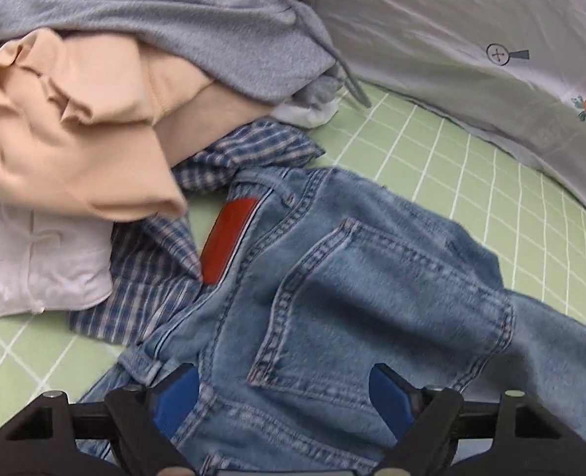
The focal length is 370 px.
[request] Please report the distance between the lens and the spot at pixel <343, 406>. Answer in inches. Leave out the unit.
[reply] 6.6
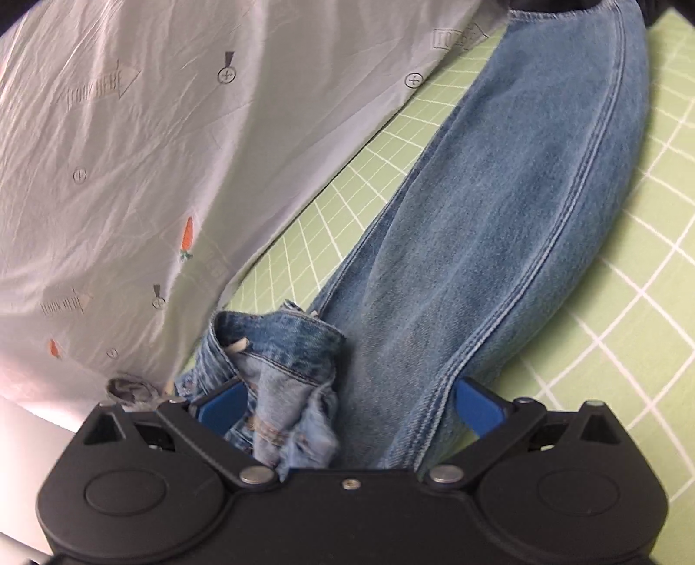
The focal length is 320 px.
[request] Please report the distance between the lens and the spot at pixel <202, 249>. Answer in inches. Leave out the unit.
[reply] 19.4
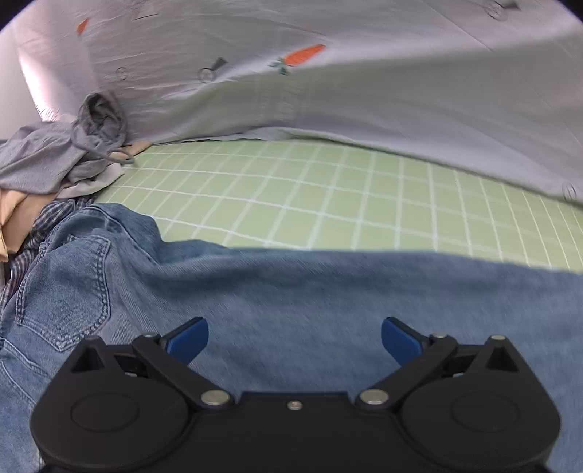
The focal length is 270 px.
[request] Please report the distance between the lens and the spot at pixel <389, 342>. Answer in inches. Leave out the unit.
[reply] 4.5
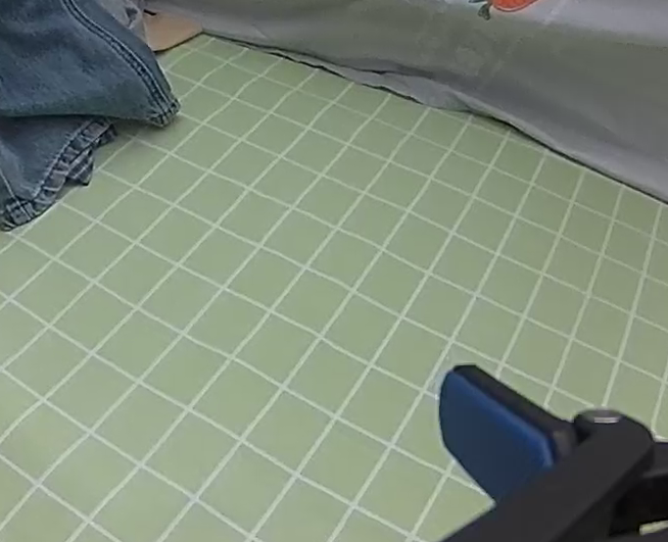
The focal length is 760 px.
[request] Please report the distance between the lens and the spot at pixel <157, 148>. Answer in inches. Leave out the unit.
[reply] 23.8
